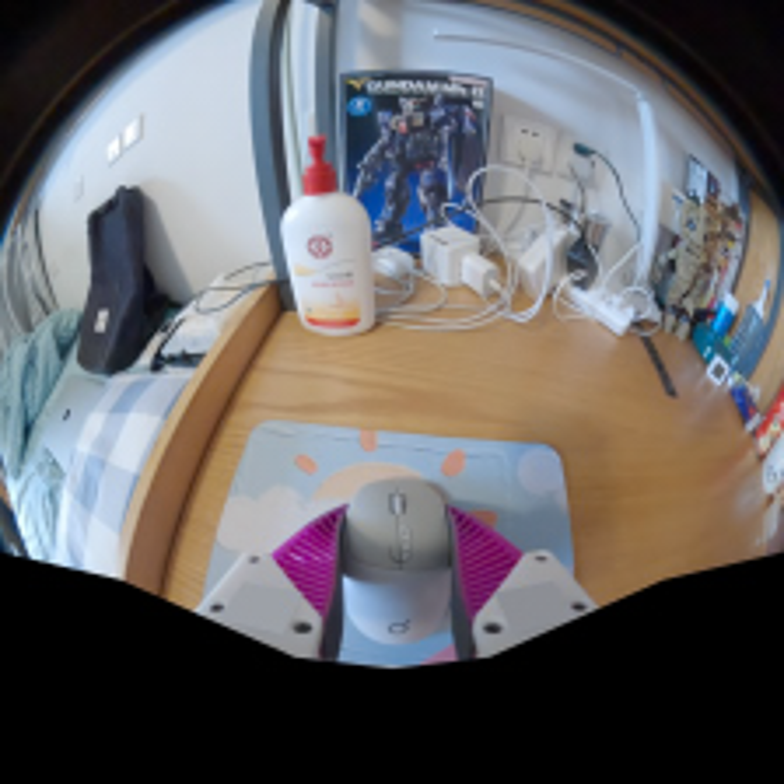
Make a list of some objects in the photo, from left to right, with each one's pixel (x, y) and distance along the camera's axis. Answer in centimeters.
blue mouse pad: [288, 474], 21.8 cm
white pump bottle: [327, 232], 22.4 cm
white power adapter: [442, 253], 34.7 cm
white power adapter: [477, 274], 34.2 cm
white power adapter: [533, 260], 30.9 cm
white power strip: [610, 313], 31.4 cm

